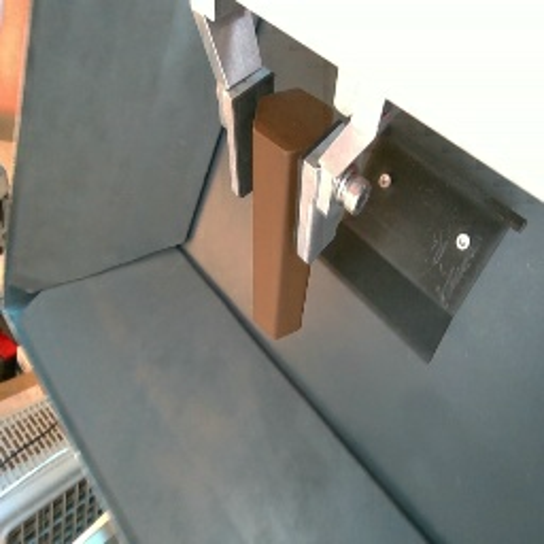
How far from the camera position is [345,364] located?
351 mm

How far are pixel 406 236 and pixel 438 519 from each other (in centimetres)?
20.8

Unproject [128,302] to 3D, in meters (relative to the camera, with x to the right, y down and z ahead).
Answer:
(-0.178, 0.030, 0.430)

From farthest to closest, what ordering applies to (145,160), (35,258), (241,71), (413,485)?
(35,258), (145,160), (413,485), (241,71)

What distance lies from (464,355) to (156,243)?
36.6cm

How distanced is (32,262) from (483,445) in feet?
1.749

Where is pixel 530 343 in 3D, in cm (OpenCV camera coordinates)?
(21.3, 4.3, 26.5)

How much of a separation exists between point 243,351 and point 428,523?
230mm

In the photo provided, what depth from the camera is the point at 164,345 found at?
15.94 inches

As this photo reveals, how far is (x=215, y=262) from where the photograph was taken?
1.410 ft

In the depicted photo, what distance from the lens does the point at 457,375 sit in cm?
29.5

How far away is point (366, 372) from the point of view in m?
0.340

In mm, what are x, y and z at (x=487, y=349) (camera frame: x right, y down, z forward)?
(189, 50, 281)

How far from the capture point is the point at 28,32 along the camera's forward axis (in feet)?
1.102

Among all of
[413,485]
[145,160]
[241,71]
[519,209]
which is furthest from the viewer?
[145,160]

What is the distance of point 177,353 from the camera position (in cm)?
40.0

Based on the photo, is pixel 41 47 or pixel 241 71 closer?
pixel 241 71

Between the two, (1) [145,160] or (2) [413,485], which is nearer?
(2) [413,485]

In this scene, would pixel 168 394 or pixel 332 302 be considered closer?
pixel 332 302

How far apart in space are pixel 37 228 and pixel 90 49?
0.183 meters

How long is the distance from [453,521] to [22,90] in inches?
21.64

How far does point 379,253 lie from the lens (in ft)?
1.027

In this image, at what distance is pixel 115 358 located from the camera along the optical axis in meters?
0.403
